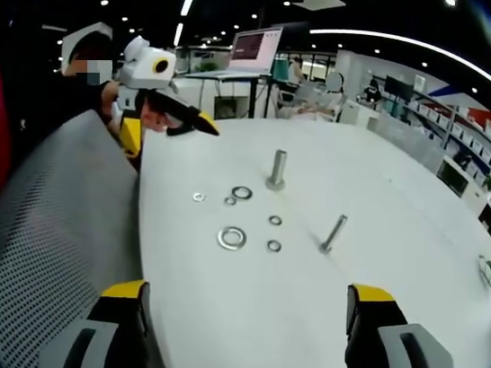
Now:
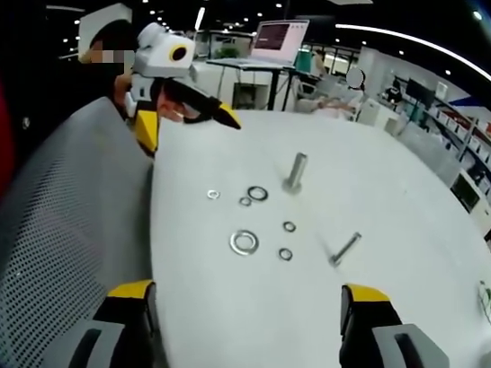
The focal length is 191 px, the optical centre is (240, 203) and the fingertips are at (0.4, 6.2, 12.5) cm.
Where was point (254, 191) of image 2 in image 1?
[238, 191]
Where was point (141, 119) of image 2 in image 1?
[126, 126]
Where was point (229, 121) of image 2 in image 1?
[209, 129]
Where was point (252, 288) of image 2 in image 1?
[243, 281]
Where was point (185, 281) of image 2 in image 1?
[176, 279]
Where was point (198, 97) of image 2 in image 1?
[179, 107]
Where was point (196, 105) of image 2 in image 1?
[178, 115]
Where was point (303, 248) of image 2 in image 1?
[291, 239]
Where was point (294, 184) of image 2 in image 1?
[277, 181]
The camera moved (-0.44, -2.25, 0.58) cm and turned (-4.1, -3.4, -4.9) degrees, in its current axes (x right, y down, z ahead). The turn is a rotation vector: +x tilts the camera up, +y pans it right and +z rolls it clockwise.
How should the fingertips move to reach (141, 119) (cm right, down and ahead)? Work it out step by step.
In image 1: (126, 126)
Lens distortion: too large to triangulate
Depth: about 16.1 cm
Right of the camera: about -10.0 cm
Down from the camera: about -8.5 cm
From the fingertips = (right, down, depth) - fingertips = (-10.0, -8.5, 16.1) - (0.4, 6.2, 12.5) = (-10.4, -14.7, 3.6) cm
If I closed now, would that point be between the fingertips? no
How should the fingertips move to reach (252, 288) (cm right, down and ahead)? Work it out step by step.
In image 1: (243, 281)
Lens distortion: too large to triangulate
Depth: about 19.2 cm
Right of the camera: about 1.3 cm
Down from the camera: about 9.2 cm
From the fingertips = (right, down, depth) - fingertips = (1.3, 9.2, 19.2) - (0.4, 6.2, 12.5) = (0.9, 3.0, 6.7) cm
If I closed now, would that point be between the fingertips? no
